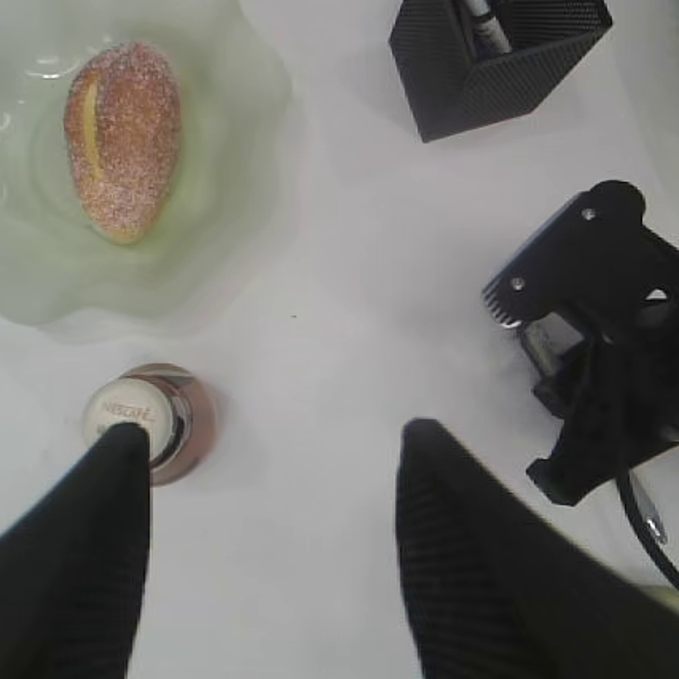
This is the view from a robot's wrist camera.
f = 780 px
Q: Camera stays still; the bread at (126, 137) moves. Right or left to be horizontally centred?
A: right
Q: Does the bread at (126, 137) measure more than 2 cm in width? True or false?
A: true
